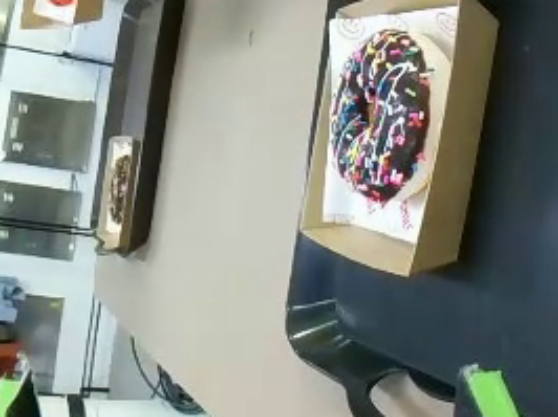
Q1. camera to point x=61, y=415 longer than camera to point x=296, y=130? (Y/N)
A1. Y

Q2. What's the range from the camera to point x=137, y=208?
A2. 36.7 inches

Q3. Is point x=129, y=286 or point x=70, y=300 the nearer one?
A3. point x=129, y=286

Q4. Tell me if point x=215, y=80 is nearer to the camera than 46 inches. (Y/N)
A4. Y

